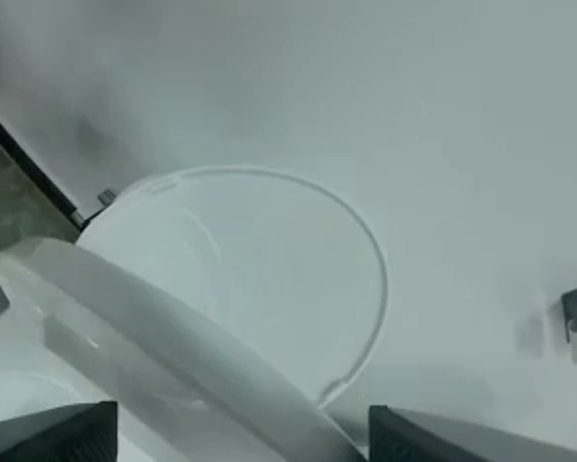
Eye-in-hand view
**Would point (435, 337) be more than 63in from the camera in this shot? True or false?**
False

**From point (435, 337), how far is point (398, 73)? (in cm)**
Best guess: 59.0cm.

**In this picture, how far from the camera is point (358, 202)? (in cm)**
Looks like 56.6cm.

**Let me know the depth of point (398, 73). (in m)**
That's 0.438m.

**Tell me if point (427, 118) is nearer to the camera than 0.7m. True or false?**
True

